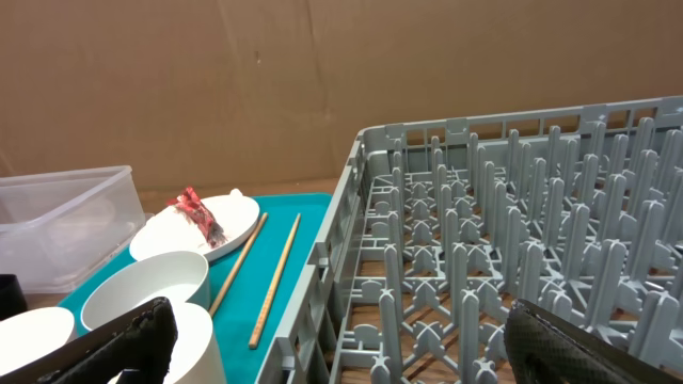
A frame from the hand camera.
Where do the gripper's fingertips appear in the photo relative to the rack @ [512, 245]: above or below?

below

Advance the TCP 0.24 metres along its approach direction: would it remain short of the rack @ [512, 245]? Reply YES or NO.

NO

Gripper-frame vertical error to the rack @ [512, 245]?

down 0.102 metres

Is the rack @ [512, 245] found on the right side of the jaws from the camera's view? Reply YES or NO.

YES

